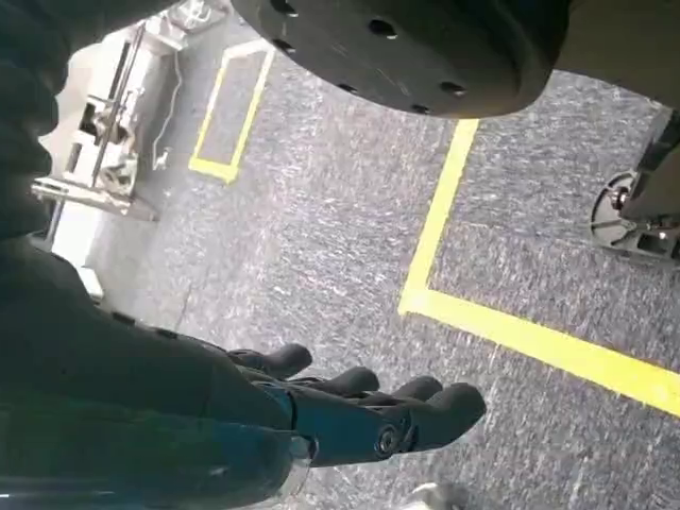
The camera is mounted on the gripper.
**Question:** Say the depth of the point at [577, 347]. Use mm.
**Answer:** Close to 467 mm.

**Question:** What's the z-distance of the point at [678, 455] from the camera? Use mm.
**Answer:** The camera is 380 mm from the point at [678, 455].

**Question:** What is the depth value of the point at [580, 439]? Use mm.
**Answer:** The point at [580, 439] sits about 442 mm away.

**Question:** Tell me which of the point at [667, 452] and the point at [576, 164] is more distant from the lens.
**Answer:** The point at [576, 164] is further away.

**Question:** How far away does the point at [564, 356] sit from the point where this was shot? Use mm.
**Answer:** Maybe 475 mm.

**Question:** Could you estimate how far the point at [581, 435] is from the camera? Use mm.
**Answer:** Somewhere near 442 mm.

